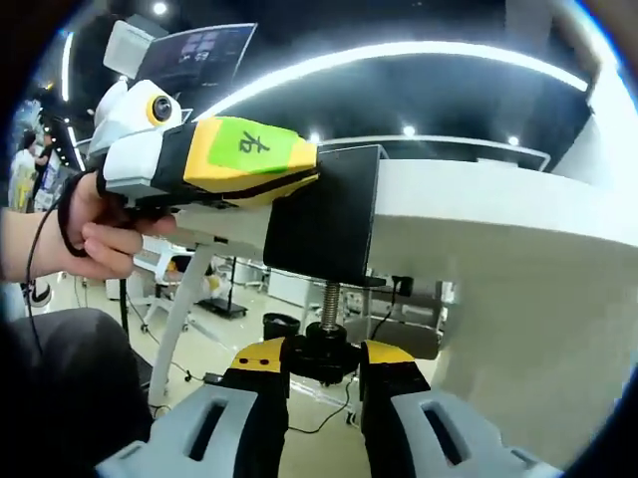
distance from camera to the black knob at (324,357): 0.09 m
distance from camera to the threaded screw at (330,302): 0.10 m
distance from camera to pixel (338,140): 3.28 m
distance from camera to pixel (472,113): 1.96 m
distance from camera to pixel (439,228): 0.08 m
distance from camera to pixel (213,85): 0.55 m
